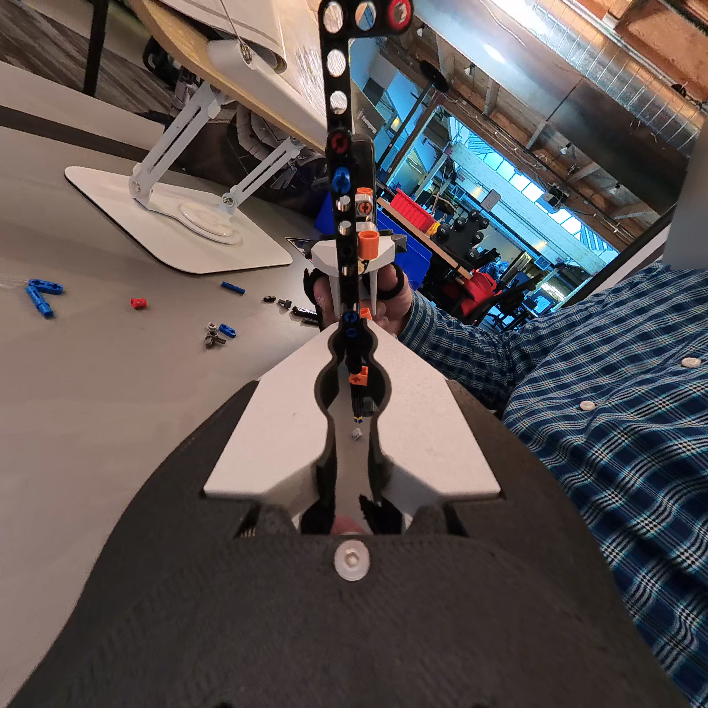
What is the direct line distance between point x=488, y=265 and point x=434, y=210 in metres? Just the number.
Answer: 0.928
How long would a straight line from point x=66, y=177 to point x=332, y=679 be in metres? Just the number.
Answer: 0.425
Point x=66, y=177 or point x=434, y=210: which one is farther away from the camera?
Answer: point x=434, y=210
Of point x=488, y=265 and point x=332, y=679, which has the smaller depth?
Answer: point x=332, y=679
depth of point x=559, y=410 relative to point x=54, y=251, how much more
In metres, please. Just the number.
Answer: 0.056
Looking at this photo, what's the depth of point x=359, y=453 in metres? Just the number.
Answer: 0.259
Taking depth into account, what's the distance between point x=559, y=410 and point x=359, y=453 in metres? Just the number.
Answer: 0.188
